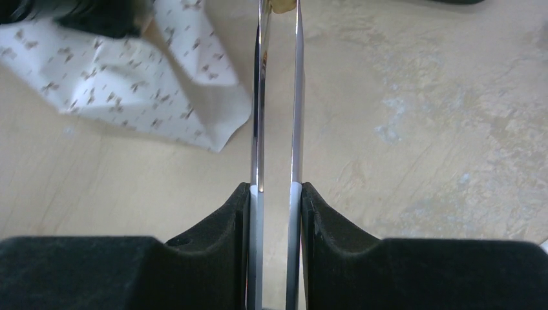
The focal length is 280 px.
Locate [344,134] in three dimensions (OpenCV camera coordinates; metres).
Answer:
(0.082, -0.031, 0.354)

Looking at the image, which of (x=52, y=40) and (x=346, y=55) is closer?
(x=52, y=40)

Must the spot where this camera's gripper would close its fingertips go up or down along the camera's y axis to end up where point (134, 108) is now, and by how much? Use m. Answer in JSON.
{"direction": "up", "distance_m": 0.071}

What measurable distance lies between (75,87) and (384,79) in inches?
14.29

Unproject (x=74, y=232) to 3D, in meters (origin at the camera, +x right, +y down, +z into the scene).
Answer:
(-0.270, 0.097, 0.364)

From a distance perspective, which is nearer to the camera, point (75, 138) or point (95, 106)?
point (95, 106)

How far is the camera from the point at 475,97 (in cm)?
34.9

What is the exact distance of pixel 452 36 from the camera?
352 mm

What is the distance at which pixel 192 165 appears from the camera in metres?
0.361

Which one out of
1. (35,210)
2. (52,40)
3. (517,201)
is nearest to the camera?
(52,40)

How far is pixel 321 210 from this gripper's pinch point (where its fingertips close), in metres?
0.050

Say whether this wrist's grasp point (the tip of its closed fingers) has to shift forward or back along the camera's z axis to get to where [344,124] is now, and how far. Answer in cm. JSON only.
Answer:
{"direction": "forward", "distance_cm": 20.5}

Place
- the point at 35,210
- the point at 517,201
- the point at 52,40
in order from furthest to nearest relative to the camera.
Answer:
the point at 35,210 > the point at 517,201 > the point at 52,40

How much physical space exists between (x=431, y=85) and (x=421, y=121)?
0.159ft

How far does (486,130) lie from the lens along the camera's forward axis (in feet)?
1.139

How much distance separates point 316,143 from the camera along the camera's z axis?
0.355 metres

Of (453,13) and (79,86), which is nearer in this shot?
(79,86)

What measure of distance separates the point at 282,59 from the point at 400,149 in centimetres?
18.8

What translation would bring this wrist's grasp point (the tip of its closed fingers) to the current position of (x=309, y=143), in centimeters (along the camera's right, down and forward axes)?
(4.0, -3.6, 20.6)

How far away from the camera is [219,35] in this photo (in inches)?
14.34

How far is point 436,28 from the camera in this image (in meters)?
0.354

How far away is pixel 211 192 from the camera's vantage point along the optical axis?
359 millimetres

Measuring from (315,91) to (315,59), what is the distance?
0.041 meters

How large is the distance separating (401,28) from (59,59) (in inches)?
15.77

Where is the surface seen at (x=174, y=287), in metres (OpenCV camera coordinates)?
(-0.017, 0.020, 0.044)

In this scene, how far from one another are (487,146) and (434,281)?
1.310ft

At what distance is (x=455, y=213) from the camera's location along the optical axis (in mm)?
345
